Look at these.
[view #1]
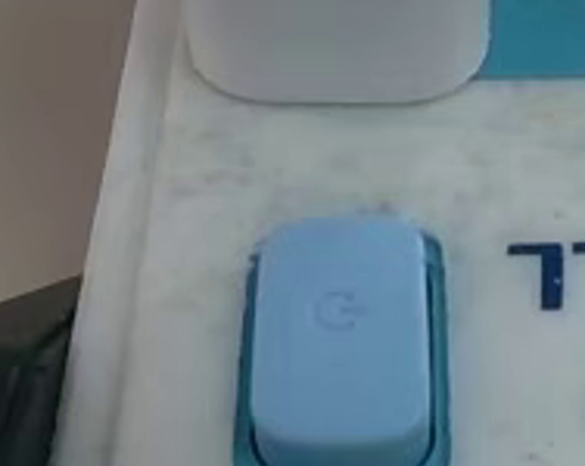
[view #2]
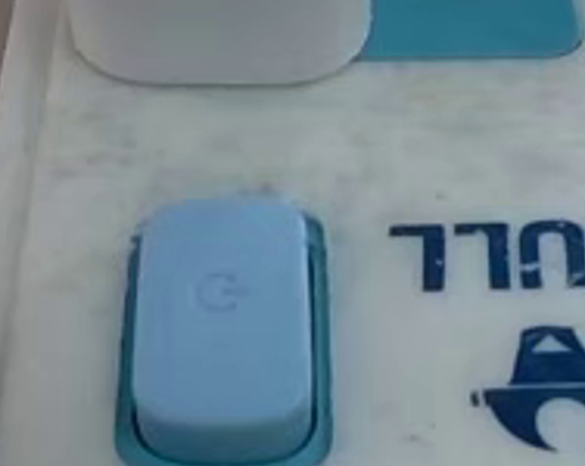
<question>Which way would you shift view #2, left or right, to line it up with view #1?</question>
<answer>right</answer>
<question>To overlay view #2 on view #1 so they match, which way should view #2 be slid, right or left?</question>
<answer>right</answer>
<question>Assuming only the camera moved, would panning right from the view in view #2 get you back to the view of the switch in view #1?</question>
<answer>no</answer>
